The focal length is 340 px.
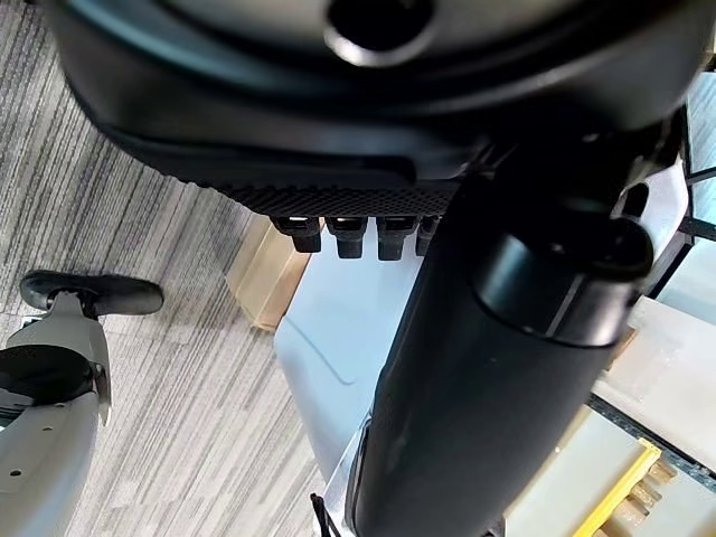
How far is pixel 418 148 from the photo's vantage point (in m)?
0.050

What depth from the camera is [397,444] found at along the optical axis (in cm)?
7.0

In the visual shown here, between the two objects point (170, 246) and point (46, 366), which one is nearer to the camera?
point (46, 366)

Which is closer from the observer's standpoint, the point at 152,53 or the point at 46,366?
the point at 152,53

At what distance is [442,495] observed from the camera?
72 millimetres

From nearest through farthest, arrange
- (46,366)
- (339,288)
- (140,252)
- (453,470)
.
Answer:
(453,470), (46,366), (339,288), (140,252)

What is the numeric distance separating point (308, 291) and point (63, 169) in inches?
15.06

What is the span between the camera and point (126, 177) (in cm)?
51.2

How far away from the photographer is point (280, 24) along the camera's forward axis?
0.036m

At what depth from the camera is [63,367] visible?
314mm

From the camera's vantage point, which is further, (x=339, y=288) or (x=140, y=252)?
(x=140, y=252)

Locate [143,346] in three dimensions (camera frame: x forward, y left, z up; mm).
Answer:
(636, 436, -115)

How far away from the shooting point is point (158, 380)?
2.237 feet

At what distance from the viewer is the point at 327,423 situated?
405mm

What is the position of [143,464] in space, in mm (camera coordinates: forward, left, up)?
(751, 515, -399)

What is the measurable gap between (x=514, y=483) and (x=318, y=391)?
1.297 feet

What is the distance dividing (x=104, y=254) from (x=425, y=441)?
2.148ft

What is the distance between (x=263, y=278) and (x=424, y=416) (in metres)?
0.527

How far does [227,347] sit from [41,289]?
1.056 ft

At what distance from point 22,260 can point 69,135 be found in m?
0.197

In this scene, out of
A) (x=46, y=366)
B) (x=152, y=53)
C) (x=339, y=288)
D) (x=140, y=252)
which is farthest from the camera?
(x=140, y=252)

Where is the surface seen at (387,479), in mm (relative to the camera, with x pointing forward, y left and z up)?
(75, -3, -43)

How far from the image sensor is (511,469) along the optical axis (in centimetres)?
6.5
